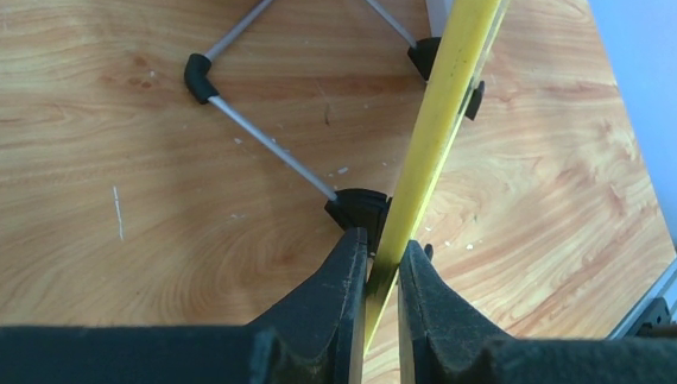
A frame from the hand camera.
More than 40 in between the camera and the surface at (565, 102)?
nope

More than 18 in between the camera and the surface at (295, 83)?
nope

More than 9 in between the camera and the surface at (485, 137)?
yep

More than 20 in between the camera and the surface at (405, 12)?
nope

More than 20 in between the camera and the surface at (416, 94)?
nope

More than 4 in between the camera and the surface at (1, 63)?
yep

